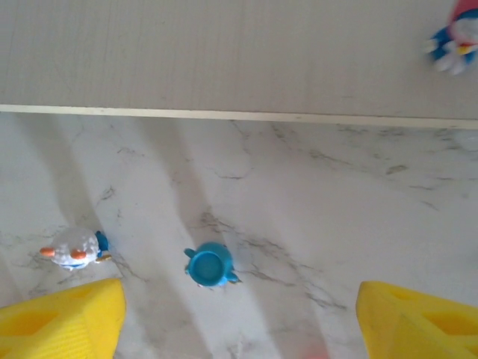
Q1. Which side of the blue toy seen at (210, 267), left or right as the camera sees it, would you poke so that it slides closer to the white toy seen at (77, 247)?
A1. right

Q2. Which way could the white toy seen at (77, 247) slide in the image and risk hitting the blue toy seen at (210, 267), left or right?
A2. right

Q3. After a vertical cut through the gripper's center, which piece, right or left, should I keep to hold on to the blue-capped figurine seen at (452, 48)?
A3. right

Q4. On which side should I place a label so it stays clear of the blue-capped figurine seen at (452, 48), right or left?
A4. left

